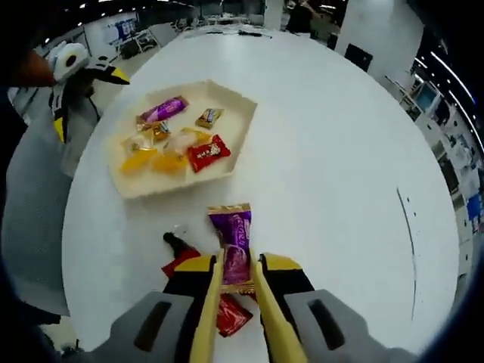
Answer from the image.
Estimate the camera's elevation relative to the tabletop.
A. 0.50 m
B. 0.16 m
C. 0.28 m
B
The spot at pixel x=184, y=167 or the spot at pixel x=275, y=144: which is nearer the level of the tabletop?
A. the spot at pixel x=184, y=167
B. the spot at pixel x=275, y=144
B
